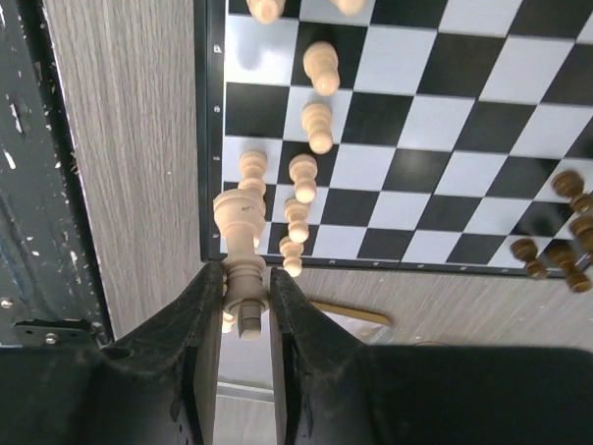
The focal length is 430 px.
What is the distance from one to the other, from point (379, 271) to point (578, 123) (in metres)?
0.149

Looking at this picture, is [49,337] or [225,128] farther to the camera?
[49,337]

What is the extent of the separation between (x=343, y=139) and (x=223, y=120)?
0.216 feet

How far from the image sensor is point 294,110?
0.725 ft

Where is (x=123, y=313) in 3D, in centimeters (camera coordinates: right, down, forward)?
(-15.7, 8.3, 37.1)

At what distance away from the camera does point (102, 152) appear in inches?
9.83

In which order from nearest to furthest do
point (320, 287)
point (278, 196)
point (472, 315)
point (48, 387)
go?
point (48, 387)
point (278, 196)
point (320, 287)
point (472, 315)

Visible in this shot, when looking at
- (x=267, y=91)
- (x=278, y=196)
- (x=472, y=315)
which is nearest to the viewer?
(x=267, y=91)

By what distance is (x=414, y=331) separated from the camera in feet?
1.349

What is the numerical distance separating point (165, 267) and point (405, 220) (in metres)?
0.184

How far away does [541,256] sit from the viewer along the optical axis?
1.040 feet

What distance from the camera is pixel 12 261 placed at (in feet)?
1.019

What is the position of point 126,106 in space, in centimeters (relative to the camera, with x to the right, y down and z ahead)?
(-9.6, -6.5, 23.0)

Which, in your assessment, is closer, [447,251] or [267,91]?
[267,91]

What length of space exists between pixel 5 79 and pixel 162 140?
88 mm

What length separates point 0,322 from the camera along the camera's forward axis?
1.190ft

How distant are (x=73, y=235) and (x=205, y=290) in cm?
23.4

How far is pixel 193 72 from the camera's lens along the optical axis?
0.219 m

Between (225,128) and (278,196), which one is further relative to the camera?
(278,196)

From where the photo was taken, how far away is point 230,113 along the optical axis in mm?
219

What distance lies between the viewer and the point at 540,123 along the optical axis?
0.778 ft

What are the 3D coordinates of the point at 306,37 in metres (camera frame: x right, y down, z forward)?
(0.004, -0.084, 0.195)

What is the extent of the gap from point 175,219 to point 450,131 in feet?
0.599
